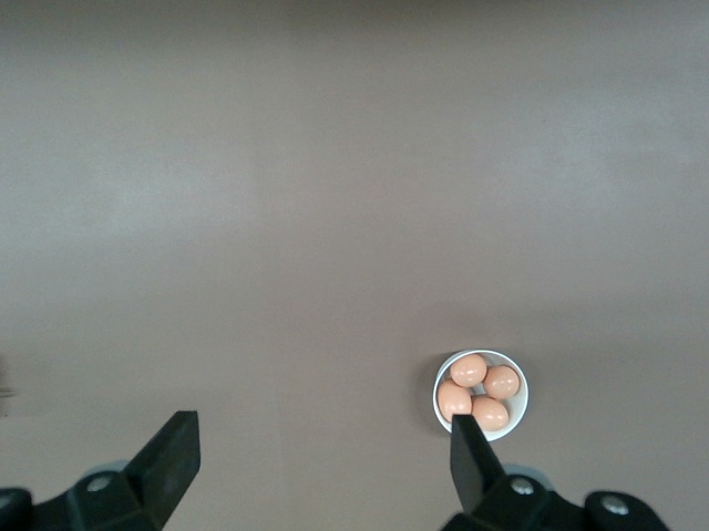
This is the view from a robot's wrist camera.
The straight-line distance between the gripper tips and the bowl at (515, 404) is 0.439 m.
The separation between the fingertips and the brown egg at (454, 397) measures 0.400 m.
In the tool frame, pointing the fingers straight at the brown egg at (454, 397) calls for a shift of 0.135 m to the right and 0.143 m down.
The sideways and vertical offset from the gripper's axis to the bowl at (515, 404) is 0.212 m to the right and 0.154 m down.
